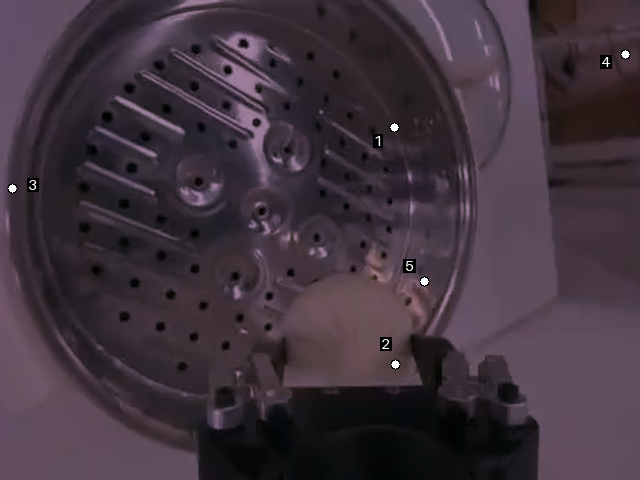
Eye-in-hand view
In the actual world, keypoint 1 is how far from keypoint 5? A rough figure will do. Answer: 14 cm.
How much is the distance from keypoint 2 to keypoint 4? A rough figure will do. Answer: 261 cm.
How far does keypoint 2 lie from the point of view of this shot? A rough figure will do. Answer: 20 cm.
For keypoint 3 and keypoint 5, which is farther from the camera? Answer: Keypoint 5.
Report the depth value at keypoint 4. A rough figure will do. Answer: 209 cm.
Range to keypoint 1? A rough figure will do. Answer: 37 cm.
